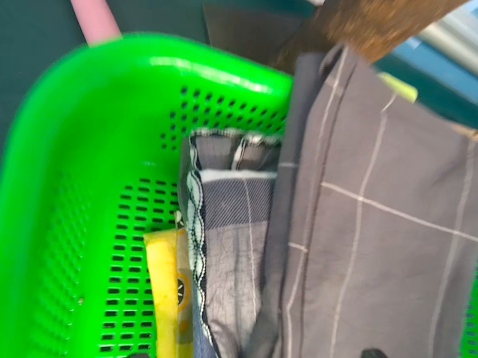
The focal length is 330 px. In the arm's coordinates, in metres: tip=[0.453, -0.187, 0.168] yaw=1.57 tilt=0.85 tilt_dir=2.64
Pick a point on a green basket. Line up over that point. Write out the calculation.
Green basket: pixel (60, 310)
Going straight down, the gripper lands at: (156, 286)
Gap right in the image ≈ -0.053 m
Gap up in the image ≈ -0.006 m
Image right, in the arm's axes = (cos(yaw), sin(yaw)) = (cos(1.57), sin(1.57)) = (0.001, 1.000)
Image up, in the arm's axes = (-sin(yaw), cos(yaw)) = (-1.000, 0.001)
Move = gap right × image right + gap up × image up = -0.053 × (0.001, 1.000) + (-0.006) × (-1.000, 0.001) = (0.006, -0.053) m
New position = tip + move = (0.453, -0.187) + (0.006, -0.053) = (0.459, -0.240) m
Length of the move = √(0.006² + (-0.053)²) = 0.053 m
Lined up before moving (within 0.02 m)? 0.053 ≥ 0.02, so no
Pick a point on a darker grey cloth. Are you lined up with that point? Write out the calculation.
Darker grey cloth: pixel (395, 180)
Going straight down, the gripper lands at: (156, 286)
Gap right in the image ≈ 0.124 m
Gap up in the image ≈ 0.060 m
Image right, in the arm's axes = (cos(yaw), sin(yaw)) = (cos(1.57), sin(1.57)) = (0.001, 1.000)
Image up, in the arm's axes = (-sin(yaw), cos(yaw)) = (-1.000, 0.001)
Move = gap right × image right + gap up × image up = 0.124 × (0.001, 1.000) + 0.060 × (-1.000, 0.001) = (-0.060, 0.124) m
New position = tip + move = (0.453, -0.187) + (-0.060, 0.124) = (0.393, -0.063) m
Length of the move = √((-0.060)² + 0.124²) = 0.138 m
Lined up (within 0.02 m)? 0.138 ≥ 0.02, so no
